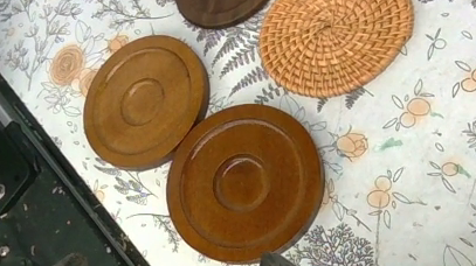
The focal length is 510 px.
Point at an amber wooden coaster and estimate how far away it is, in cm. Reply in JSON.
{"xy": [245, 180], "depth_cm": 34.1}
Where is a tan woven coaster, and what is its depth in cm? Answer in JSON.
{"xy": [337, 21], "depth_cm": 33.3}
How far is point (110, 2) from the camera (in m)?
0.449
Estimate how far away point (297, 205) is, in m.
0.316
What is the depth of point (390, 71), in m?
0.317
